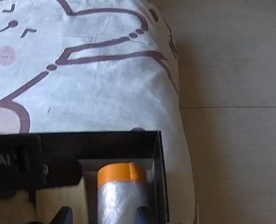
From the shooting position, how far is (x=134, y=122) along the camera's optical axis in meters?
0.300

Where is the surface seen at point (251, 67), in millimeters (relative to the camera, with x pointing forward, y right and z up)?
(607, 266, 108)

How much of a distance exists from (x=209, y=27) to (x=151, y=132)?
21.98 inches

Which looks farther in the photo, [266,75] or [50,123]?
[266,75]

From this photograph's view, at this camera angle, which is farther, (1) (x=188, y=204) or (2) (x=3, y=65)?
(2) (x=3, y=65)

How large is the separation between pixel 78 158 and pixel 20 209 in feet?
0.233

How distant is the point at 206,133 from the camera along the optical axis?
498 millimetres

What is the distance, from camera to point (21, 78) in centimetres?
33.5

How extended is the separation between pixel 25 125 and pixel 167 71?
195 millimetres

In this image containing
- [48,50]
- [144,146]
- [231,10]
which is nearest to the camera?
[144,146]

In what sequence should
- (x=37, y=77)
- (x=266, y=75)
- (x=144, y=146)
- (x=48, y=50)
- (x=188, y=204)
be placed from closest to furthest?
(x=144, y=146) < (x=188, y=204) < (x=37, y=77) < (x=48, y=50) < (x=266, y=75)

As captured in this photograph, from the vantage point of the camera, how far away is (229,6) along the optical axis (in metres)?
0.762

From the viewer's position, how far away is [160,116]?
31.0 centimetres

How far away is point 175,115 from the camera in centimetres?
32.6

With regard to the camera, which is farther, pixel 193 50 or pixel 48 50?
pixel 193 50

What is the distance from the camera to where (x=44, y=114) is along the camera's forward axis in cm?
30.1

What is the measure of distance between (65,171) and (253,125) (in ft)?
1.520

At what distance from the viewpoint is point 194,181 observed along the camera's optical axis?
443 mm

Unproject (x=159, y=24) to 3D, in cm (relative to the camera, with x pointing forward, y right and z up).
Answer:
(45.5, 3.8, 14.9)

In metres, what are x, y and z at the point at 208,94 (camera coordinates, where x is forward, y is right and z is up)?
(0.554, 0.144, 0.037)

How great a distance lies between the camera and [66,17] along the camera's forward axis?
412mm

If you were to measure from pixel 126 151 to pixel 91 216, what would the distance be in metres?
0.063

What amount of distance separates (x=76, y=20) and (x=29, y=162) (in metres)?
0.353
